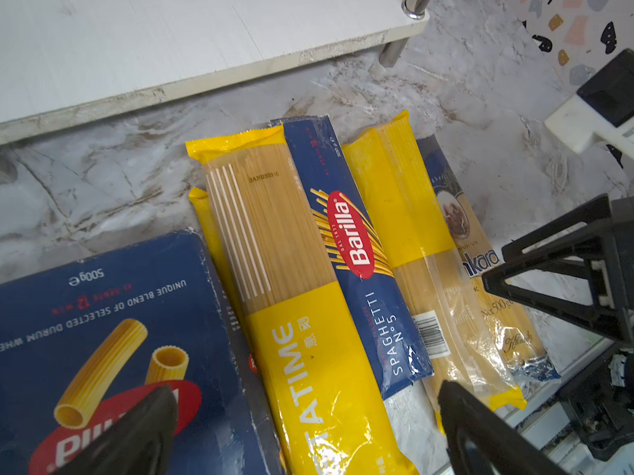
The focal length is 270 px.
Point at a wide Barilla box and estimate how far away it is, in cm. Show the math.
Location: (388, 333)
Edges: (300, 117), (409, 385)
Size in the image = sqrt((409 - 300)^2 + (385 - 117)^2) = 289 px
True size ≈ 26.0 cm
Depth = focal length * true size / size in the image = 270 * 26.0 / 289 = 24.3 cm
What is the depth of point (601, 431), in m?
0.282
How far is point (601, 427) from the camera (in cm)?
28.3
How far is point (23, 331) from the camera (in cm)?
15.0
